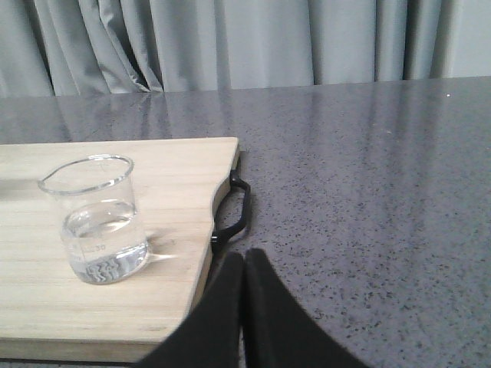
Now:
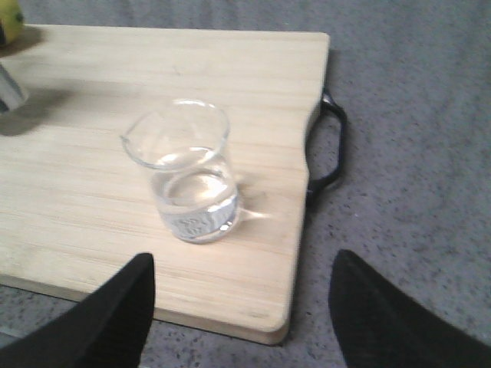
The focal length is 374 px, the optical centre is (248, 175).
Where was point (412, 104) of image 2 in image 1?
[305, 179]
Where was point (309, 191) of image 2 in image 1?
[214, 236]
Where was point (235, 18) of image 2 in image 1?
[164, 135]
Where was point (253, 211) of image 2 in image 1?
[161, 254]
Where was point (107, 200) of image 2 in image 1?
[21, 262]
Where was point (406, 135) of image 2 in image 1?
[300, 199]
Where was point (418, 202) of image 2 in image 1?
[309, 242]
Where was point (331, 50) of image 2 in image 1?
[241, 150]
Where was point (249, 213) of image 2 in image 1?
[157, 256]
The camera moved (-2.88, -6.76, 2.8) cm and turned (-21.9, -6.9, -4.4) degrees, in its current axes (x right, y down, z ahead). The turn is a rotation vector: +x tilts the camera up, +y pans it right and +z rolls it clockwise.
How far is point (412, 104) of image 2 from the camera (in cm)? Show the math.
In image 1: (305, 179)
Lens distortion: small
Without the rotation = (305, 179) rotated by (21.9, 6.9, 4.4) degrees = (364, 34)
Parallax in y = 34 - 104 = -70 px
Pixels from centre = 34 - 175 = -141 px
Depth = (focal length × move down - pixels from centre × move ahead) / parallax = (374 × (-6.76) - (-141) × 2.8) / (-70) = (-2528.24 - (-394.8)) / (-70) = -2133.44 / (-70) = 30.5 cm
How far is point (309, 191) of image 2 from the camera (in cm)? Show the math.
In image 1: (214, 236)
Lens distortion: small
Without the rotation = (214, 236) rotated by (21.9, 6.9, 4.4) degrees = (260, 90)
Parallax in y = 90 - 191 = -101 px
Pixels from centre = 90 - 175 = -85 px
Depth = (focal length × move down - pixels from centre × move ahead) / parallax = (374 × (-6.76) - (-85) × 2.8) / (-101) = (-2528.24 - (-238)) / (-101) = -2290.24 / (-101) = 22.7 cm
